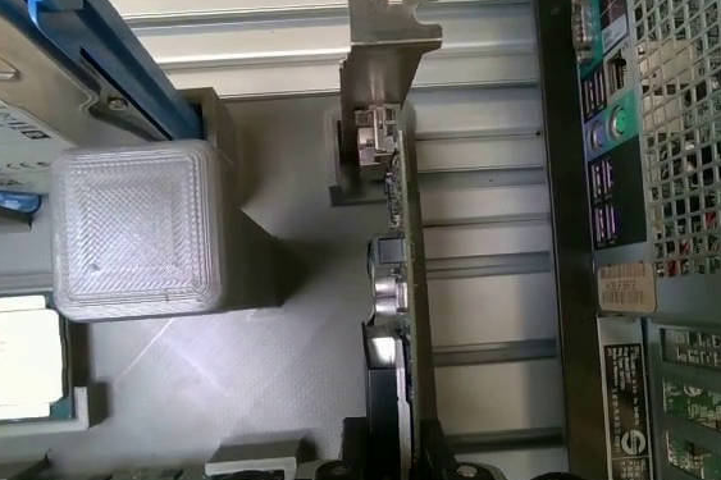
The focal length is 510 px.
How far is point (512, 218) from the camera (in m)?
0.228
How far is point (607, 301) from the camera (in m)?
0.198
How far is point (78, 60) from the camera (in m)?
0.111
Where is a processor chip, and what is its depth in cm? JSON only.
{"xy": [7, 351], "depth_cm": 20.0}
